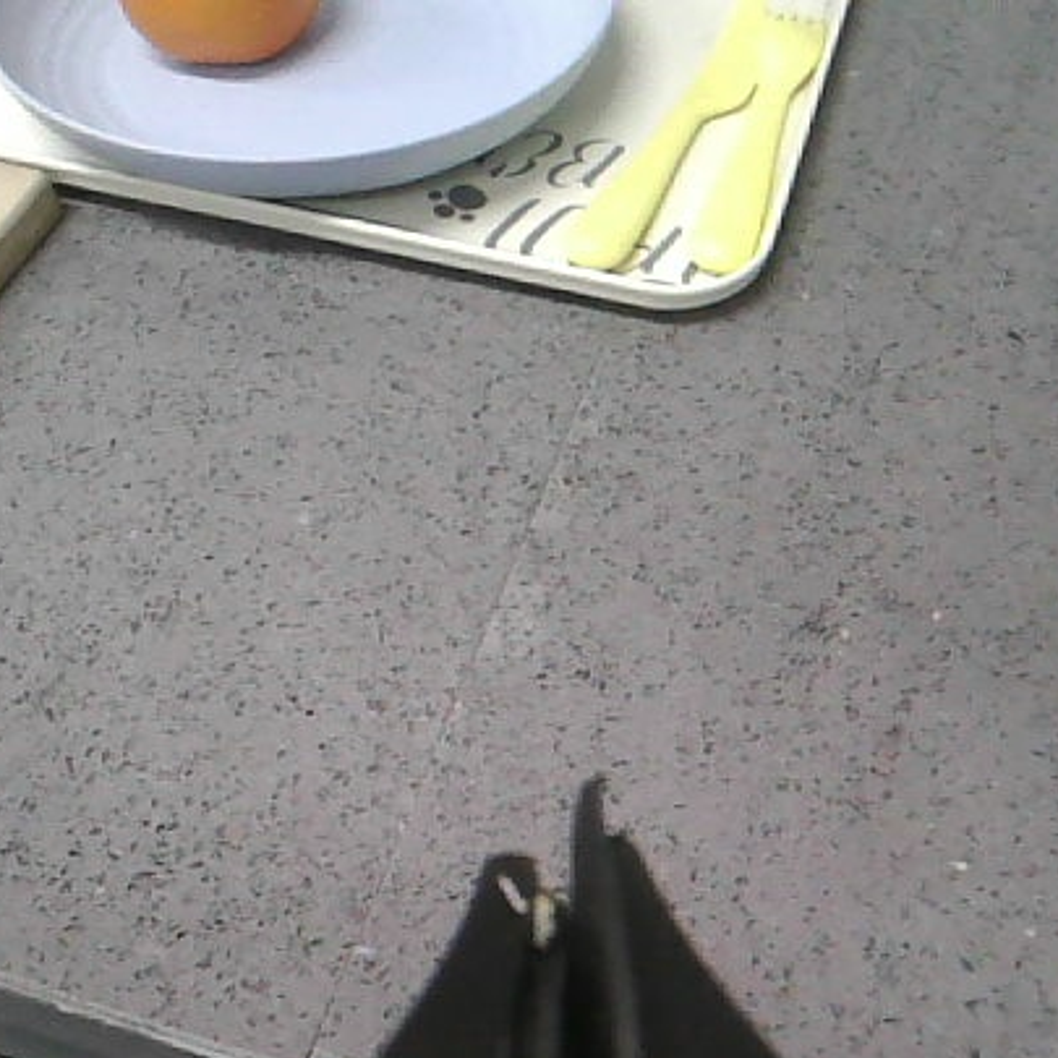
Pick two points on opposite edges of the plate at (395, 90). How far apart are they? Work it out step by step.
Actual size ≈ 18.0 cm
Opposite edges: (22, 99), (557, 99)
Size in the image = 557 - 22 = 535 px
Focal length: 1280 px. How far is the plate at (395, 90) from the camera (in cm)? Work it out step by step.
Distance from the camera = focal length · actual size / size in the image = 1280 · 18.0 / 535 = 43.1 cm
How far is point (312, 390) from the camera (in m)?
0.393
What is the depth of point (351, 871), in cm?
30.3
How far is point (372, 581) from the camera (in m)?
0.350
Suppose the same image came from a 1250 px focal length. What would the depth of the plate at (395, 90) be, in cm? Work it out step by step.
Distance from the camera = focal length · actual size / size in the image = 1250 · 18.0 / 535 = 42.1 cm
